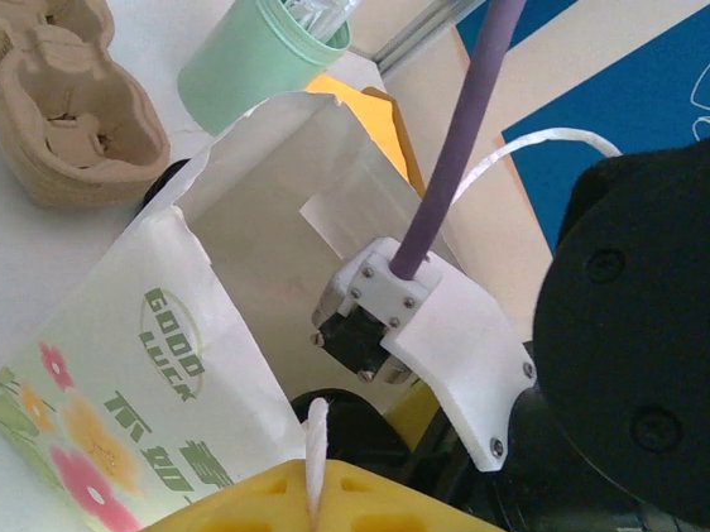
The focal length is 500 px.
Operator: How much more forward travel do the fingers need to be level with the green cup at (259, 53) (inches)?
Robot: 17.2in.
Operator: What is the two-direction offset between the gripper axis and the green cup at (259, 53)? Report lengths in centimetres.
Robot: Left: 4.8cm, up: 8.1cm.
